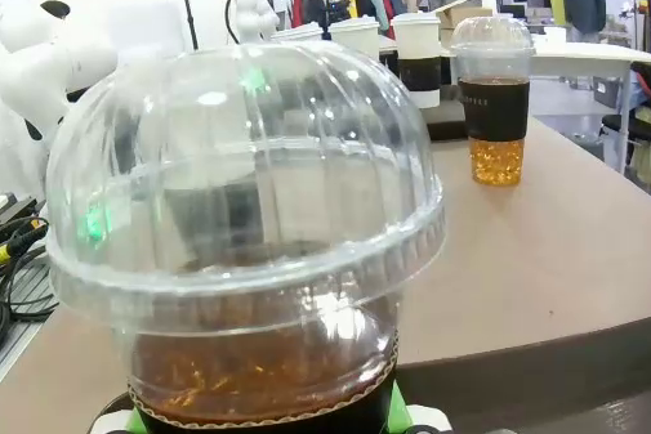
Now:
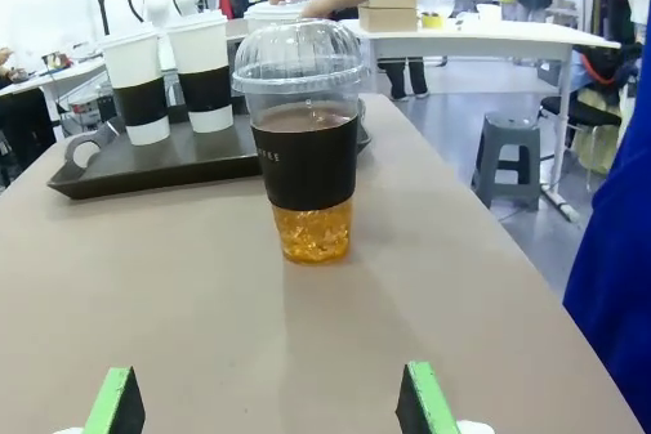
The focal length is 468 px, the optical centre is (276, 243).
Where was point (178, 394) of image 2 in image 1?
[443, 247]
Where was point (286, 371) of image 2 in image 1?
[509, 233]
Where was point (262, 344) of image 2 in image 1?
[485, 222]
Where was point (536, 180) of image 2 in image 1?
hidden
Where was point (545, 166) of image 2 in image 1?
hidden
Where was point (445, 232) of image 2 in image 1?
[575, 171]
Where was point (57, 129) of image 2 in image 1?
hidden
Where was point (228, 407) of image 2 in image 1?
[482, 250]
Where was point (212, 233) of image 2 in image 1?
hidden
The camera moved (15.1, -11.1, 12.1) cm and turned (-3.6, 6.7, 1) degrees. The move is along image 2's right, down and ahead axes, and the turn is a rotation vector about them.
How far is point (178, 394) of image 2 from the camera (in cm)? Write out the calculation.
Match in image 1: (443, 247)
Lens distortion: too large to triangulate
Estimated depth ≈ 26.2 cm
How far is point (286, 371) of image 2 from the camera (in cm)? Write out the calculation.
Match in image 1: (509, 233)
Lens distortion: too large to triangulate
Estimated depth ≈ 27.0 cm
